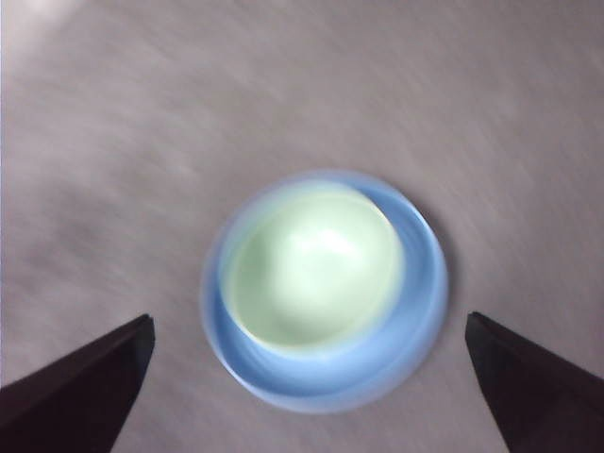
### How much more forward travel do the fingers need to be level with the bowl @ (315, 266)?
9.3in

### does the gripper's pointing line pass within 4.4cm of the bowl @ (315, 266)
no

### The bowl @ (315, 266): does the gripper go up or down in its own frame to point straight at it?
down

